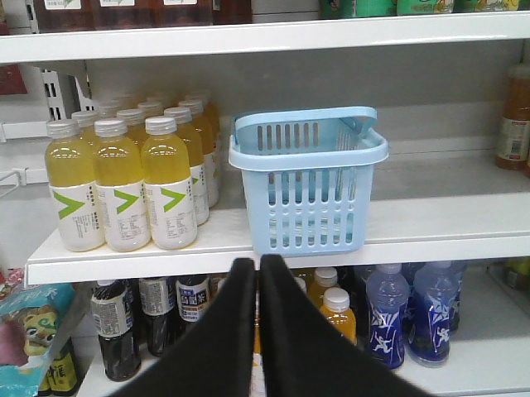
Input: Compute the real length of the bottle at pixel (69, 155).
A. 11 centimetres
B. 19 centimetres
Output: B
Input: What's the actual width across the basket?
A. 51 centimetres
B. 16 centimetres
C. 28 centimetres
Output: B
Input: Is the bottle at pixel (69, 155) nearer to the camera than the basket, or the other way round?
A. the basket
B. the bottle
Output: A
